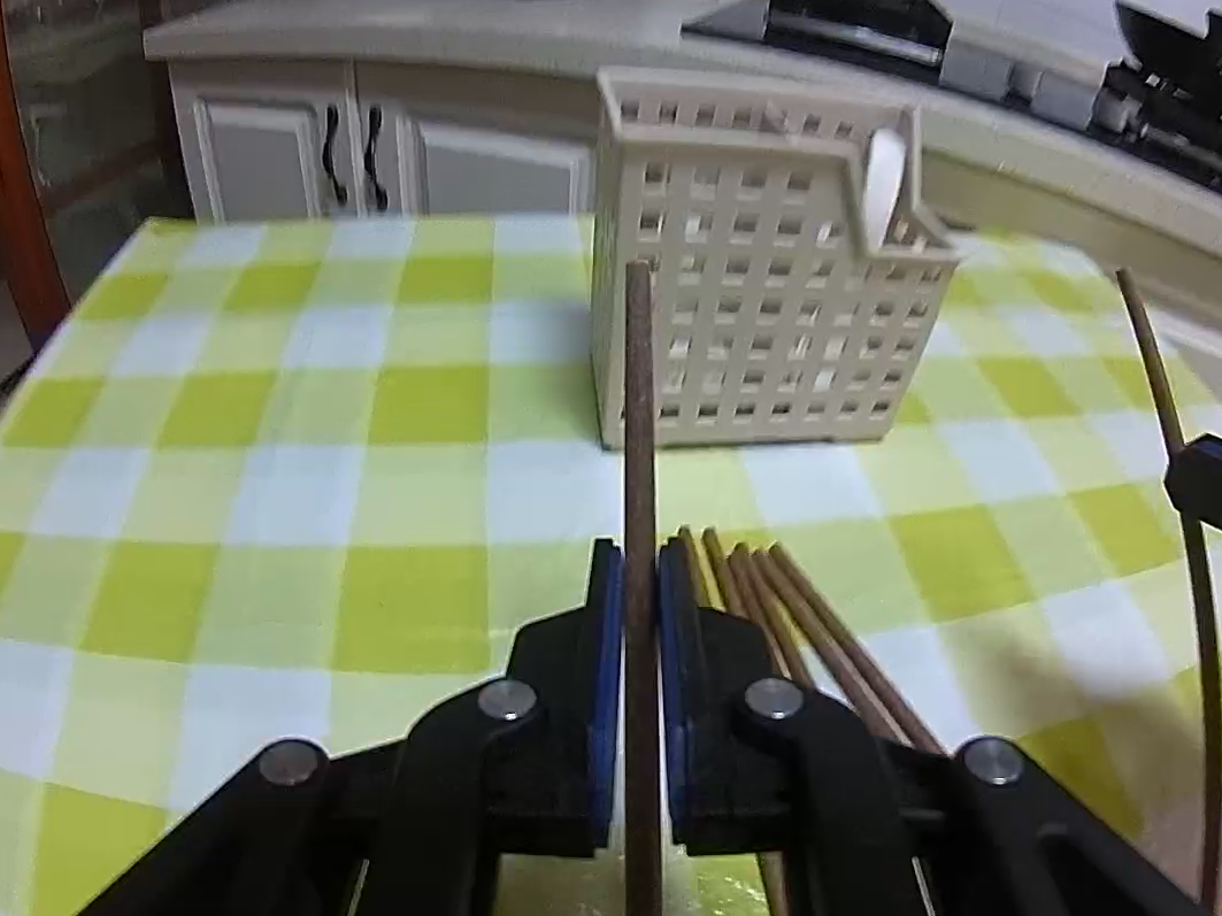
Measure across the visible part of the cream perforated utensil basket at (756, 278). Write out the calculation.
Actual size ≈ 16.6 cm
Edge pixels: (772, 444), (778, 79)
Size in pixels = √((778 − 772)² + (444 − 79)²) = 365 px
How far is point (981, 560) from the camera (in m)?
0.282
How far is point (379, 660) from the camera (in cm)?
22.4
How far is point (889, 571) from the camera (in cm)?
27.5
